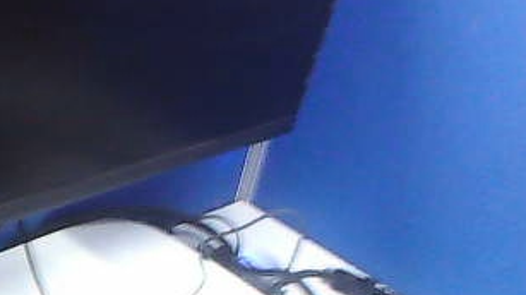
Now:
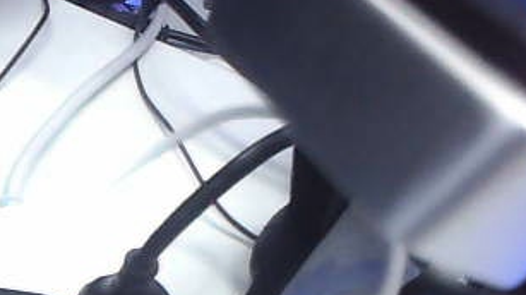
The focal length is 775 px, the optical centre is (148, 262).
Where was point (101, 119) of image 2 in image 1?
out of view
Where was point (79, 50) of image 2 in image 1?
out of view
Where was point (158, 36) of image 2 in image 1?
out of view
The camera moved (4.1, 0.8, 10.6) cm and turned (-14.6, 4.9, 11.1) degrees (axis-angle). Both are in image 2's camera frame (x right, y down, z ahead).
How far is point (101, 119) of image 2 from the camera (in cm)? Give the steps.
Same point in image 1: out of view, so can't triangulate
Depth by eye ≈ 40.9 cm
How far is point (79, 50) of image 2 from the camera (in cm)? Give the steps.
Same point in image 1: out of view, so can't triangulate
Depth by eye ≈ 44.9 cm
